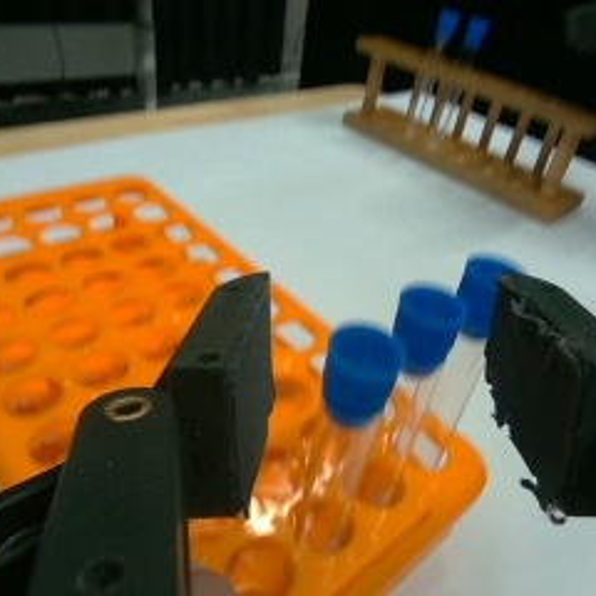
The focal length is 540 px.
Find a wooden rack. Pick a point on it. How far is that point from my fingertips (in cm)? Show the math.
Where the fingertips would meet: at (378, 334), depth ≈ 11.4 cm
Wooden rack: at (525, 185), depth ≈ 47.4 cm
Forward = object depth - fingertip depth = 47.4 - 11.4 = 36.0 cm
Right of the fingertips ≈ 16.0 cm
Down from the fingertips ≈ -10.8 cm
Distance = √(forward² + right² + down²) = √(36.0² + 16.0² + (-10.8)²) = 40.8 cm
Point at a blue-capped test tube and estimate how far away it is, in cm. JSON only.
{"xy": [363, 356], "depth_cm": 11.3}
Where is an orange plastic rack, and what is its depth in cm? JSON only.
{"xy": [55, 279], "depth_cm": 22.0}
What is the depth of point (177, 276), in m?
0.234
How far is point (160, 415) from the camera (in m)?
0.071
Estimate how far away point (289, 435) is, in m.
0.176
